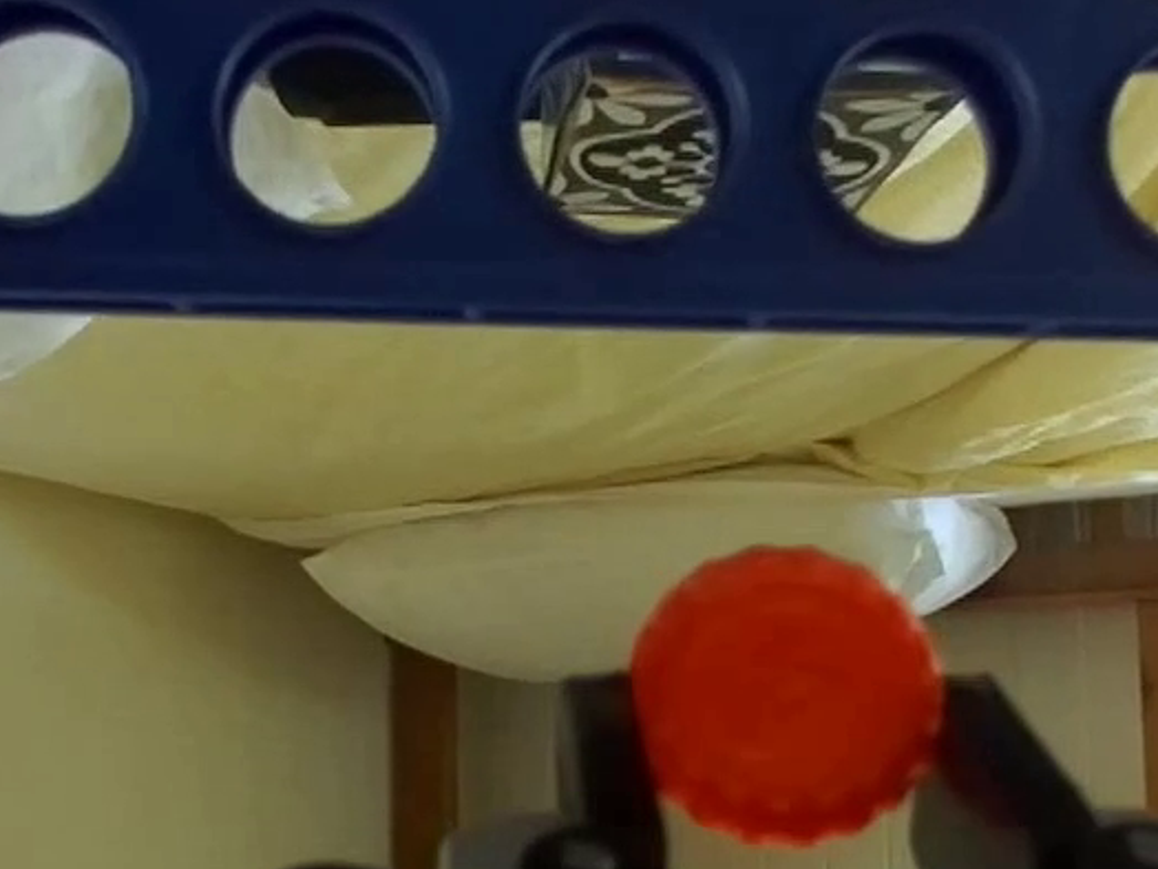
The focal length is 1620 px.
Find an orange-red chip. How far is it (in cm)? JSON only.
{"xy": [781, 657], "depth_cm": 16.0}
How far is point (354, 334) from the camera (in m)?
1.101
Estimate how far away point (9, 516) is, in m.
1.769
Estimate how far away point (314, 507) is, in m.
1.684
